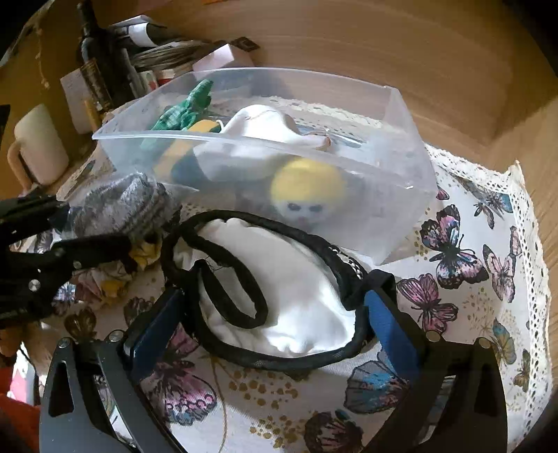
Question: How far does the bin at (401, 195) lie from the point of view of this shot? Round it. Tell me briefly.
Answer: The camera depth at the bin at (401, 195) is 0.09 meters.

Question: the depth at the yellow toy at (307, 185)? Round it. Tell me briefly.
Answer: The yellow toy at (307, 185) sits 0.11 meters from the camera.

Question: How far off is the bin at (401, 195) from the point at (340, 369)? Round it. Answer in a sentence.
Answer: The actual distance between the point at (340, 369) and the bin at (401, 195) is close to 0.10 meters.

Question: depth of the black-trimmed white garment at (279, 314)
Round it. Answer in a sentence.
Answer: The black-trimmed white garment at (279, 314) has a depth from the camera of 0.11 meters.

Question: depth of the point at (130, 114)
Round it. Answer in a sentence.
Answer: In camera coordinates, the point at (130, 114) has a depth of 0.16 meters.

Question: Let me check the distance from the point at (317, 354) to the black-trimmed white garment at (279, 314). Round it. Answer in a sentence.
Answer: The actual distance between the point at (317, 354) and the black-trimmed white garment at (279, 314) is close to 0.03 meters.

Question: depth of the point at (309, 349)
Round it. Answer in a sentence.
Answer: Relative to the camera, the point at (309, 349) sits at a depth of 0.10 meters.

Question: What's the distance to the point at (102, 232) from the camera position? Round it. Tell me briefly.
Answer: The depth of the point at (102, 232) is 0.10 meters.

